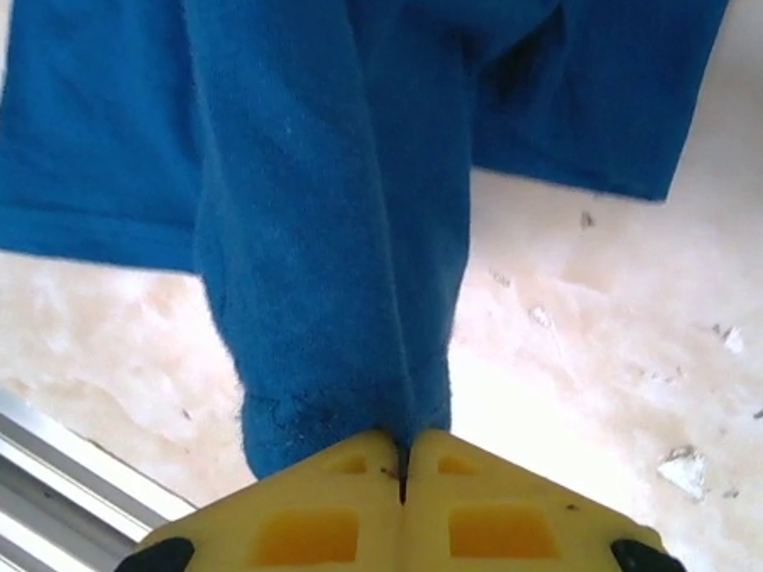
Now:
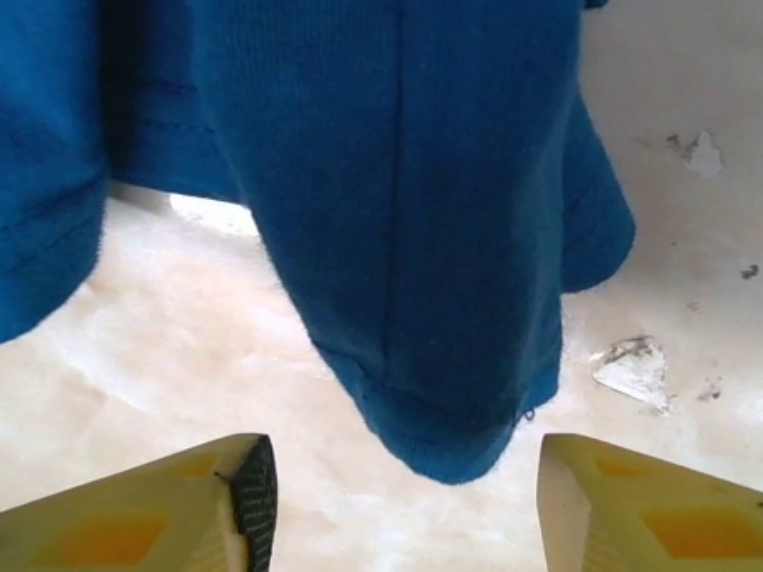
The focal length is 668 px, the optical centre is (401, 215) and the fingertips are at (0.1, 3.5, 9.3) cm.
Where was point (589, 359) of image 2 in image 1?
[657, 458]
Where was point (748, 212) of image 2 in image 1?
[758, 377]
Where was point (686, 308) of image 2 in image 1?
[718, 432]
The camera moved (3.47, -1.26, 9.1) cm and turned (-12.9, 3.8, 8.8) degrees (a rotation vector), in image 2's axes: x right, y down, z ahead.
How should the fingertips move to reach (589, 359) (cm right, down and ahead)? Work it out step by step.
In image 1: (657, 458)
Lens distortion: small
Without the rotation = (657, 458) rotated by (12.9, -3.8, -8.8) degrees = (617, 260)
Shift in y = 260 − 359 = -99 px
Pixels from centre = 260 − 215 = 45 px
Depth = (focal length × move down − pixels from centre × move ahead) ÷ shift = (668 × (-1.26) − 45 × 9.1) ÷ (-99) = (-841.68 − 409.5) ÷ (-99) = -1251.18 ÷ (-99) = 12.6 cm
Right of the camera = (x − centre x) × depth ÷ focal length = (589 − 401) × 12.6 ÷ 668 = 3.5 cm
Down from the camera = (y − centre y) × depth ÷ focal length = (359 − 215) × 12.6 ÷ 668 = 2.7 cm
Offset = (right, down, depth) − fingertips = (3.5, 2.7, 12.6) − (0.1, 3.5, 9.3) = (3.4, -0.8, 3.3) cm
Between the fingers? no
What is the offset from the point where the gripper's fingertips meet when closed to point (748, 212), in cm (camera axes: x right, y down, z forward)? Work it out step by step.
In image 1: (758, 377)
Lens distortion: small
Without the rotation = (758, 377) rotated by (12.9, -3.8, -8.8) degrees = (705, 172)
Shift in x = 705 − 748 = -43 px
Pixels from centre = 705 − 401 = 304 px
Depth = (focal length × move right − pixels from centre × move ahead) ÷ shift = (668 × 3.47 − 304 × 9.1) ÷ (-43) = (2317.96 − 2766.4) ÷ (-43) = -448.44 ÷ (-43) = 10.4 cm
Right of the camera = (x − centre x) × depth ÷ focal length = (748 − 401) × 10.4 ÷ 668 = 5.4 cm
Down from the camera = (y − centre y) × depth ÷ focal length = (212 − 215) × 10.4 ÷ 668 = 0.0 cm
Offset = (right, down, depth) − fingertips = (5.4, 0.0, 10.4) − (0.1, 3.5, 9.3) = (5.3, -3.5, 1.1) cm
Between the fingers? no
